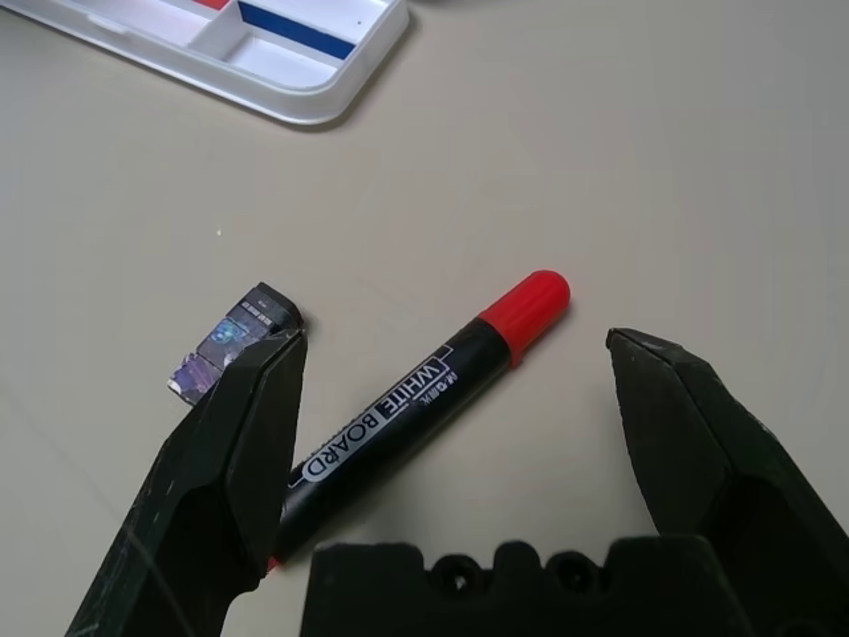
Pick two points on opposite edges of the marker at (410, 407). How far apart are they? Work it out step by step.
Real size ≈ 1.8 cm
Endpoints: (392, 386), (432, 433)
Apparent size = √((432 - 392)² + (433 - 386)²) = 62 px
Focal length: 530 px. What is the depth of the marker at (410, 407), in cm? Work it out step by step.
Distance = focal length × real size / apparent size = 530 × 1.8 / 62 = 15.4 cm
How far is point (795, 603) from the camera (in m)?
0.07
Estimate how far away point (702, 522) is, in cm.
8.1
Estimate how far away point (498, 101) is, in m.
0.21
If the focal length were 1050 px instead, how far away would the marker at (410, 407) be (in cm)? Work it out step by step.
Distance = focal length × real size / apparent size = 1050 × 1.8 / 62 = 30.5 cm
